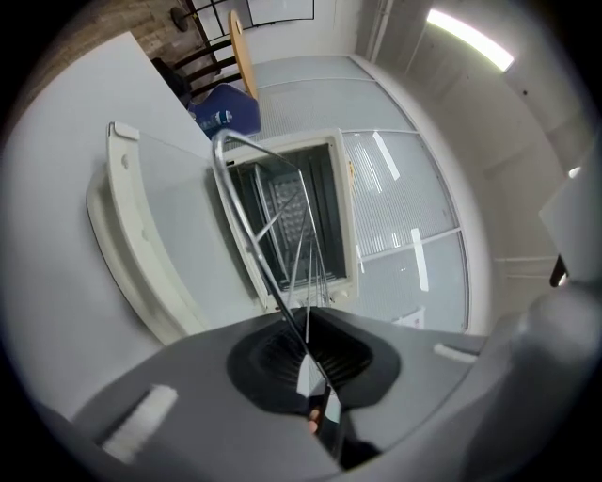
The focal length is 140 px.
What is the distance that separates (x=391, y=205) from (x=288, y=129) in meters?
1.077

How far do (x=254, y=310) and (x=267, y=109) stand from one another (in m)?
1.693

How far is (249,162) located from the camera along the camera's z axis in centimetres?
24.9

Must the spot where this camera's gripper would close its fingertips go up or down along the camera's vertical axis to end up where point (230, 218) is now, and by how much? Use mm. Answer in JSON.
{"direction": "up", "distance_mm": 91}

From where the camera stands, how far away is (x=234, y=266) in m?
0.282

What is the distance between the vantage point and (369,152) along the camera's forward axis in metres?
1.018

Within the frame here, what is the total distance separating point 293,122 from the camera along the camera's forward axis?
3.508ft

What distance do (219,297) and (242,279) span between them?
0.313 feet

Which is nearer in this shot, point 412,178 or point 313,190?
point 313,190

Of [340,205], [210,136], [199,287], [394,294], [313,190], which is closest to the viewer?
[199,287]

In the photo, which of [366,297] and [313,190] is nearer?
[313,190]

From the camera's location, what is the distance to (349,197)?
0.267m

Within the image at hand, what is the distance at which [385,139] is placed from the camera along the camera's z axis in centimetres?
103.8

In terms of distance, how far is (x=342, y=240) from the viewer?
31.6 centimetres

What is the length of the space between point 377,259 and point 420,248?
15.77 inches

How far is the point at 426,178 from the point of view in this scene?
0.994 metres

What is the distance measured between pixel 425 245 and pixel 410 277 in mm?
289

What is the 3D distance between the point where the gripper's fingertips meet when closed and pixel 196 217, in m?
0.210

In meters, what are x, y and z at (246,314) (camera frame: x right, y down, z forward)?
(-0.124, 0.166, 0.278)

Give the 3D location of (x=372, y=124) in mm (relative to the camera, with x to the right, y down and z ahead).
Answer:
(659, -1104, 1063)

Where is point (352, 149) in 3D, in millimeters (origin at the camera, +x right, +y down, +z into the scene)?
(404, -746, 1023)

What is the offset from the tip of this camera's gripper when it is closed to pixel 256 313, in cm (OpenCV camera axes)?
(-12.6, 13.1, 21.2)

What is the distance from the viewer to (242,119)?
0.588 m

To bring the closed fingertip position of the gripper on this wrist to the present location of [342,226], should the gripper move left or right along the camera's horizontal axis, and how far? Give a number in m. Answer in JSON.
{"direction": "right", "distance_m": 0.076}

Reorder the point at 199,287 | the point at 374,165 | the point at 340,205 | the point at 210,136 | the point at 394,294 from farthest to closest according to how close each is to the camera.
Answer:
the point at 374,165
the point at 394,294
the point at 210,136
the point at 340,205
the point at 199,287

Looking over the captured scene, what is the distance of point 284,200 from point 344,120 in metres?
1.225

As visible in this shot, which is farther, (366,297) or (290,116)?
(290,116)
